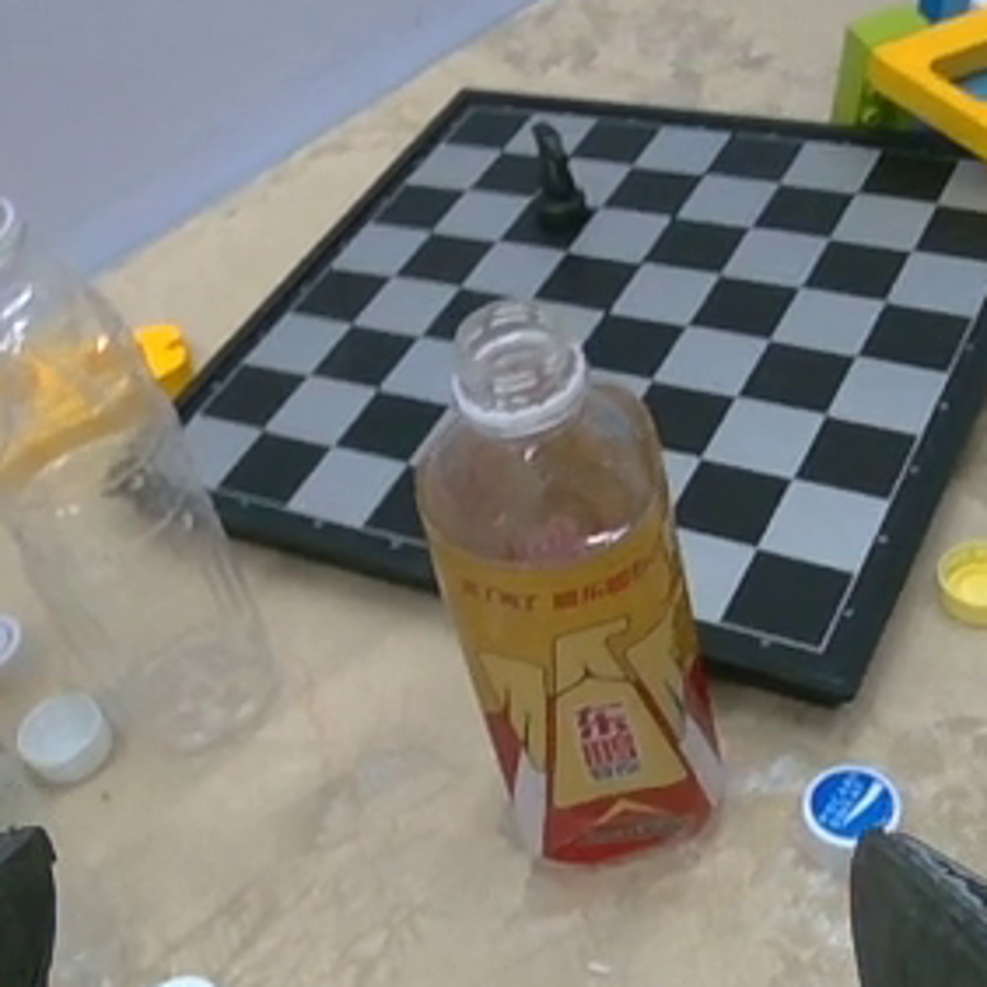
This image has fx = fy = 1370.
### After turning the image a quarter turn clockwise, would the amber-brown bottle at pixel x=544, y=495 sit above or below the yellow cap at pixel x=985, y=575?
above

### If this were one lens of a stereo pair, which would show the smaller disparity between left and right images: the amber-brown bottle at pixel x=544, y=495 or the yellow cap at pixel x=985, y=575?
the yellow cap

### Is the claim 'the amber-brown bottle at pixel x=544, y=495 is nearer the camera than the yellow cap at pixel x=985, y=575' false?
no

### If this picture were projected onto a translucent screen, which side would the chessboard at pixel x=792, y=285 be on for someone watching from behind it: right or left?
left

### Should a gripper that must stay clear of the amber-brown bottle at pixel x=544, y=495 avoid moving left from the yellow cap at pixel x=985, y=575, as seen by the camera?
yes

